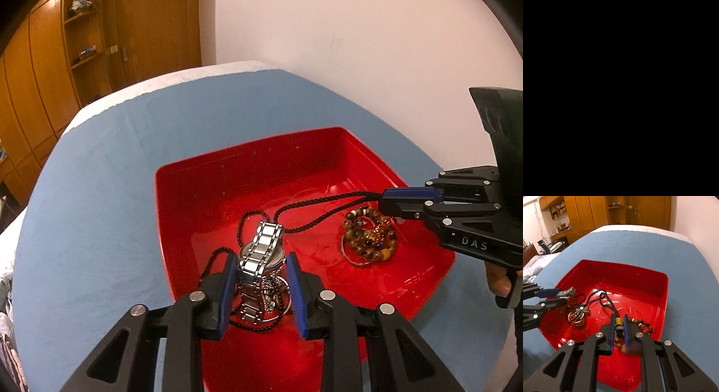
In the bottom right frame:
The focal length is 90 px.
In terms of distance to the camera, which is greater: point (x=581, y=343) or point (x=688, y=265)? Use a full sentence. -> Given point (x=581, y=343) and point (x=688, y=265), the farther one from the lens is point (x=688, y=265).
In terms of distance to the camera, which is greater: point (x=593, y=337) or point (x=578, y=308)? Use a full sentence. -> Given point (x=593, y=337) and point (x=578, y=308), the farther one from the lens is point (x=578, y=308).
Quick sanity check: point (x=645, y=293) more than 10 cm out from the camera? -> Yep
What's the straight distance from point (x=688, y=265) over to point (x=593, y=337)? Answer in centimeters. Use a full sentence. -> Between point (x=688, y=265) and point (x=593, y=337), the distance is 44.1 cm.
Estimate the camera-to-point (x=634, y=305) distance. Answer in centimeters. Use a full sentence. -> Looking through the camera, point (x=634, y=305) is about 22.1 cm away.
